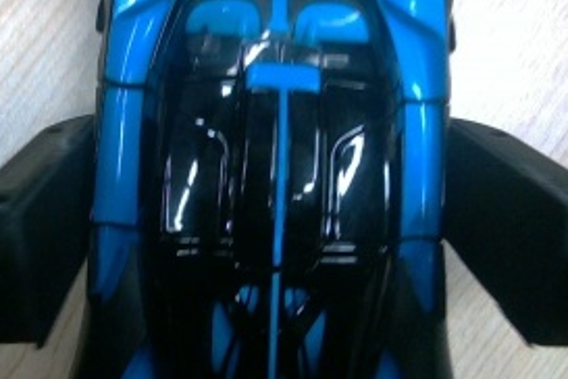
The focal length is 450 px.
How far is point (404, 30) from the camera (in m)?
0.077
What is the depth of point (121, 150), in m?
0.072
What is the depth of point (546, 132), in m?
0.106
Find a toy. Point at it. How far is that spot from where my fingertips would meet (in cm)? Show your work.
Where the fingertips would meet: at (265, 159), depth ≈ 11.4 cm
Toy: at (296, 82), depth ≈ 6.8 cm
Ahead = object depth - fingertip depth = 6.8 - 11.4 = -4.6 cm
Right of the fingertips ≈ 0.1 cm
Down from the fingertips ≈ -1.5 cm
Straight-line distance = sqrt(ahead^2 + right^2 + down^2) = sqrt((-4.6)^2 + 0.1^2 + (-1.5)^2) = 4.8 cm
